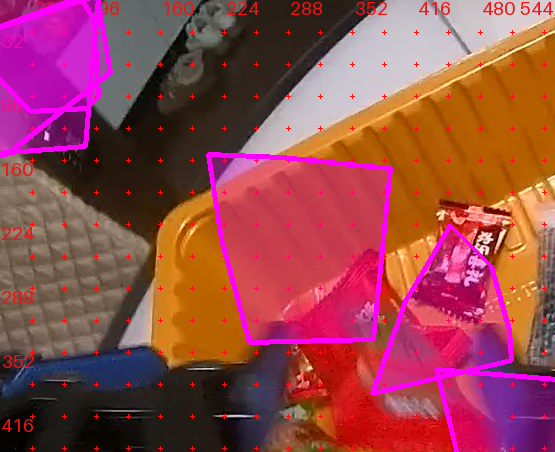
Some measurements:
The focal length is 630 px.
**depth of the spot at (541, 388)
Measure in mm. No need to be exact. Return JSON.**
{"answer_mm": 91}

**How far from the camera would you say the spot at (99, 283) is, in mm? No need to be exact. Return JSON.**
{"answer_mm": 903}

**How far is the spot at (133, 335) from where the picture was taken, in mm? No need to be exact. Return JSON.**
{"answer_mm": 390}

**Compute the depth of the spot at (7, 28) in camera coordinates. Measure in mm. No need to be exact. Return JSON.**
{"answer_mm": 2111}

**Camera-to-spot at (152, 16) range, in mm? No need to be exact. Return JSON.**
{"answer_mm": 2212}

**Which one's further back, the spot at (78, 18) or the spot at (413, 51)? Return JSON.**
{"answer": "spot at (78, 18)"}

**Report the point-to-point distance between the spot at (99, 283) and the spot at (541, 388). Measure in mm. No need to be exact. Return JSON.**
{"answer_mm": 867}

